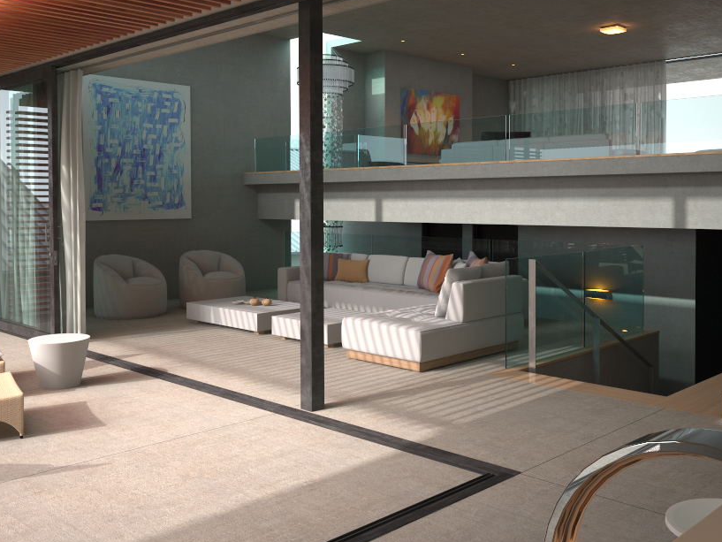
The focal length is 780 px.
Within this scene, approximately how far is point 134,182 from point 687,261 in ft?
25.3

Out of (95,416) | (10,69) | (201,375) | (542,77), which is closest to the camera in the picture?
(95,416)

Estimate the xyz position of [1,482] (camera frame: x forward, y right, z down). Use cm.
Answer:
(439, -195, 114)

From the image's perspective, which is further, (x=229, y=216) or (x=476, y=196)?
(x=229, y=216)

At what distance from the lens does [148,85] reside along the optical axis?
11538 mm

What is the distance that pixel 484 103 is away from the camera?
17356mm

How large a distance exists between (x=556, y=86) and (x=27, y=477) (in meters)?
14.9

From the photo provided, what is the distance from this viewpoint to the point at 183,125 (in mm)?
11989

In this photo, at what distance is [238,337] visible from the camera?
8725mm

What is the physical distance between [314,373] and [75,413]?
1.74 metres

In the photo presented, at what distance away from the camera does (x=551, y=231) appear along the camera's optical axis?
36.2 ft

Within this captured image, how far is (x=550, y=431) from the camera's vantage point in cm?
512

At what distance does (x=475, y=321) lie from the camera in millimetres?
7322

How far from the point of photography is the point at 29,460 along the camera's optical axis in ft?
15.6

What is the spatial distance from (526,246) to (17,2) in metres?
6.81

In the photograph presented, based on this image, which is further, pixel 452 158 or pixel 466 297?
pixel 452 158

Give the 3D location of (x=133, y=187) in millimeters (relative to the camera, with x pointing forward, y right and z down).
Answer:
(11485, -3334, -1234)

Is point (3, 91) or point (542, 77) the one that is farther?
point (542, 77)

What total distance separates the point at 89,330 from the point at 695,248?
740 centimetres

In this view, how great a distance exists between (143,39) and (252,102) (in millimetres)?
6191

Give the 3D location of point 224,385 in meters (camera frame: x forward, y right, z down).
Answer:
(6.46, -1.10, 0.93)

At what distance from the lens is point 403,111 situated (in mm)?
14700

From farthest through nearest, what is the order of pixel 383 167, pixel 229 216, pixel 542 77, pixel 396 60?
1. pixel 542 77
2. pixel 396 60
3. pixel 229 216
4. pixel 383 167
